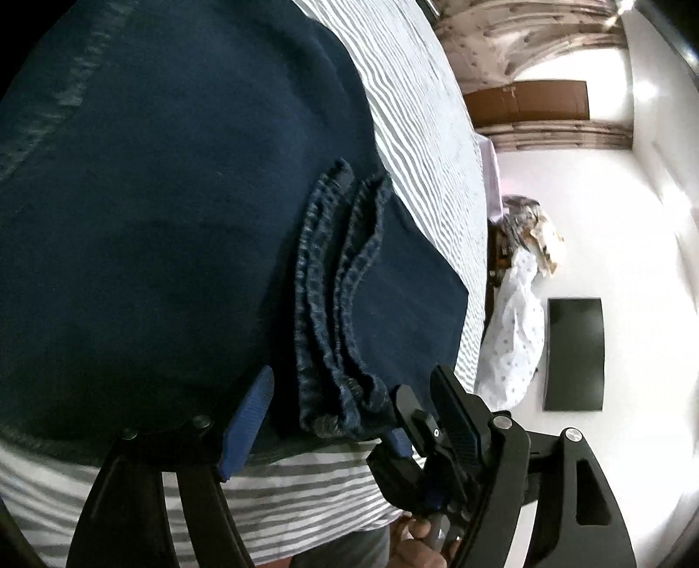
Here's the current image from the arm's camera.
How much distance separates the camera from the striped bedsheet located at (428, 131)?
a. 0.388 m
b. 0.212 m
a.
The white spotted cloth located at (516, 323) or point (429, 211), farther from camera?
a. point (429, 211)
b. the white spotted cloth located at (516, 323)
b.
Is the black screen located at (575, 354) or point (180, 381) the nearer one?
a. the black screen located at (575, 354)
b. point (180, 381)
b.
Does point (498, 116) appear closer to the camera than point (517, 196) in this picture?
a. Yes
b. No
b.
How far off is point (484, 157) from whoever took this picture?
a. 14.105 m
b. 4.078 m
c. 7.584 m
d. 2.193 m
d.
Tell me by how much point (429, 174) is farther from the camera than point (396, 105).
a. 0.089 m
b. 0.139 m
a.
